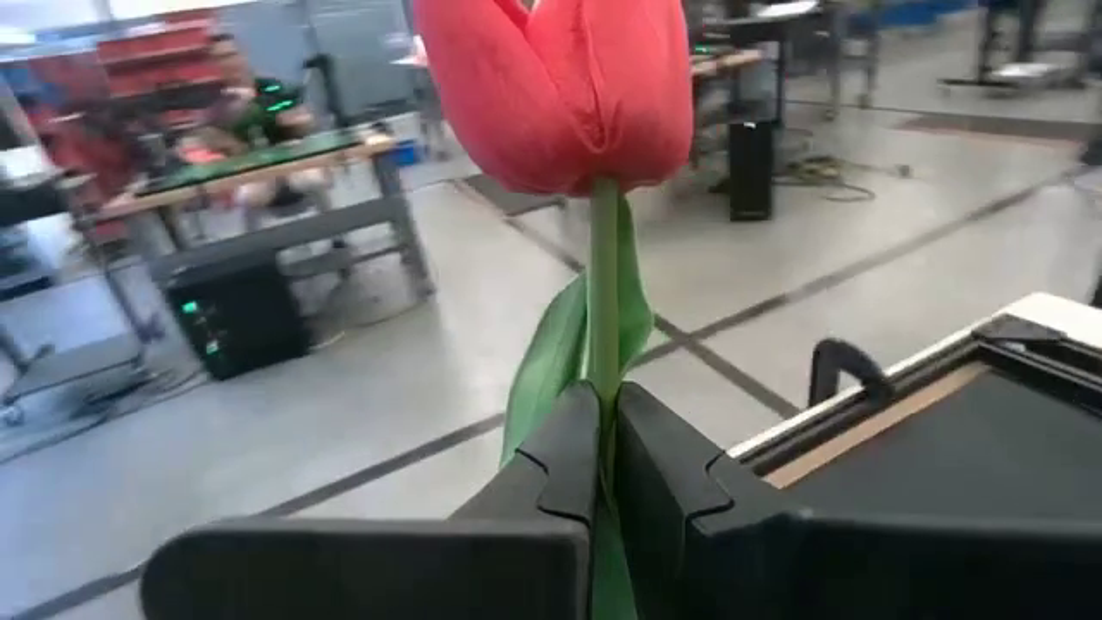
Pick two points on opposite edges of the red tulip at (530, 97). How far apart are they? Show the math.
True size ≈ 4.3 cm
Opposite edges: (441, 97), (691, 97)
Apparent size = 691 − 441 = 250 px
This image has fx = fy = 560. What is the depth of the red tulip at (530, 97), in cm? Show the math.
Depth = focal length × true size / apparent size = 560 × 4.3 / 250 = 9.6 cm
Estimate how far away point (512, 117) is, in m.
0.091
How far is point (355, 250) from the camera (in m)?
3.453
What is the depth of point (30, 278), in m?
3.981
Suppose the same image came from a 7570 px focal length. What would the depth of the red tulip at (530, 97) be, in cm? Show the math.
Depth = focal length × true size / apparent size = 7570 × 4.3 / 250 = 130.2 cm
